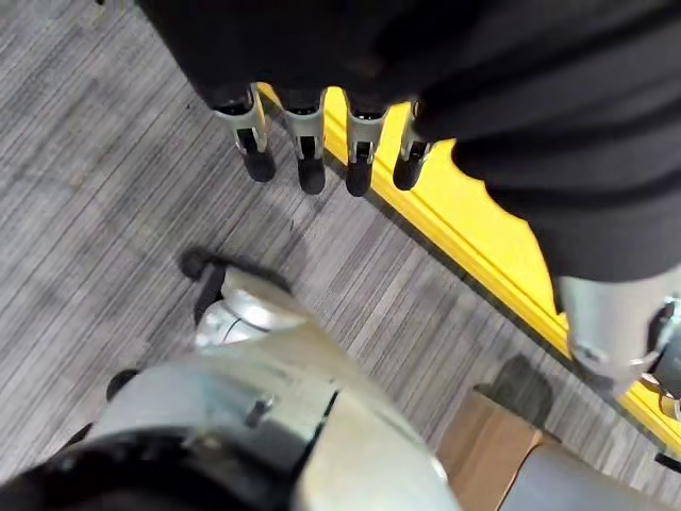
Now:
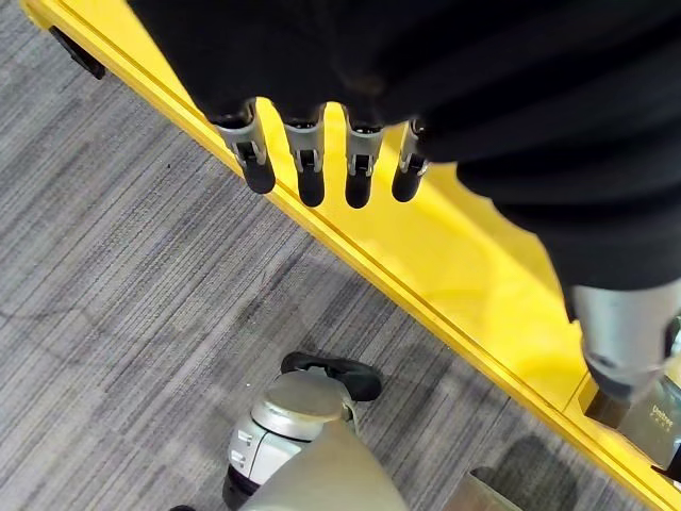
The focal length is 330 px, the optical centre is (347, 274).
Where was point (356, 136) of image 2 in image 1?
on the gripper
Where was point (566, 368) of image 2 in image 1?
hidden
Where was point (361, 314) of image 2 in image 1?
[382, 258]
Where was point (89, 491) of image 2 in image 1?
hidden
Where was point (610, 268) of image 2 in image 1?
on the gripper
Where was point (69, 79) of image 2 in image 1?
[66, 3]
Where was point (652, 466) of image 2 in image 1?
hidden
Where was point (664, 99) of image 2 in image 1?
on the gripper
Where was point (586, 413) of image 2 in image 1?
hidden
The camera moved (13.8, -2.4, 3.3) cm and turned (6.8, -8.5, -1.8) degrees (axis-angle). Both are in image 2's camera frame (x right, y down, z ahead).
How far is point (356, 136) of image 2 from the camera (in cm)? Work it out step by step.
Same point in image 1: it moves with the camera, so can't triangulate
Depth ≈ 13.5 cm
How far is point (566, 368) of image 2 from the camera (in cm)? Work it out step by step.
Same point in image 1: hidden, so can't triangulate
Depth ≈ 41.9 cm
